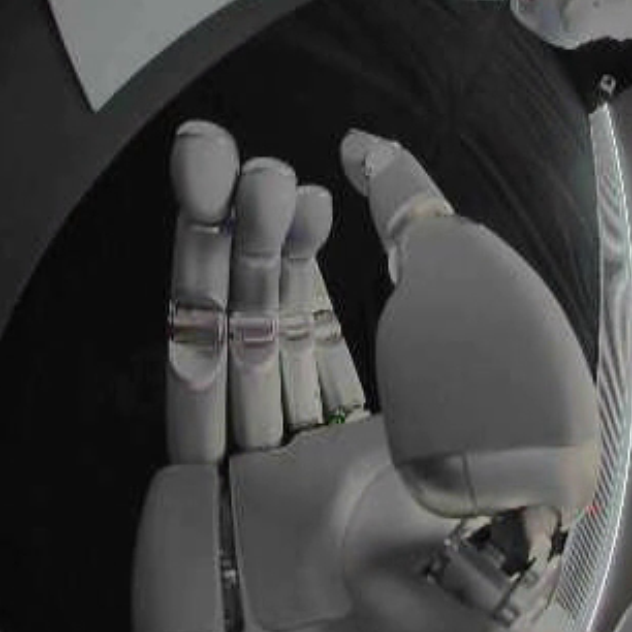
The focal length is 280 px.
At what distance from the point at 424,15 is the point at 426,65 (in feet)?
0.949

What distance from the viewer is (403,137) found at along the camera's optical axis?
30.61 inches

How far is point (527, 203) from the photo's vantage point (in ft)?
3.252

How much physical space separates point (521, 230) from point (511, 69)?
0.900 meters

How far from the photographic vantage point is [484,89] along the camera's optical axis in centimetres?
95.8

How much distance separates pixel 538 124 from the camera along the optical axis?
1.111m

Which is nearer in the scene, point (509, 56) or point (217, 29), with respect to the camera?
point (217, 29)

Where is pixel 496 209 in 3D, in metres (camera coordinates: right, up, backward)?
(0.711, 0.324, -0.911)

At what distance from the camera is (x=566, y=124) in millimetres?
1291

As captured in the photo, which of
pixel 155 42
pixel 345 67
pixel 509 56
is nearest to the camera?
pixel 155 42

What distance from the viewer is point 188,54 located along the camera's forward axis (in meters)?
0.180

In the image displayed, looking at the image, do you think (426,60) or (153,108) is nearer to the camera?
(153,108)

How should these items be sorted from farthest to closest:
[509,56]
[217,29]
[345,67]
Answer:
[509,56] > [345,67] > [217,29]

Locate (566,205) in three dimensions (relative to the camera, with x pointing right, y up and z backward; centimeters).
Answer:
(147.2, 47.8, -114.4)

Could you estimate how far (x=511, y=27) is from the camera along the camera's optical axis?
1.161 m

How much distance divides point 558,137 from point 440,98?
1199mm

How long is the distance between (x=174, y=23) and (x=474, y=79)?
1345 mm

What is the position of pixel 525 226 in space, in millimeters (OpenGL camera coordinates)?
(922, 295, -971)

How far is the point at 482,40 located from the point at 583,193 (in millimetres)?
1171

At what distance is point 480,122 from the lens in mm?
923

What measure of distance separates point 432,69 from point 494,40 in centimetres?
78.1

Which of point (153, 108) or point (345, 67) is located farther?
point (345, 67)

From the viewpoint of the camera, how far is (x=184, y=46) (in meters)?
0.169
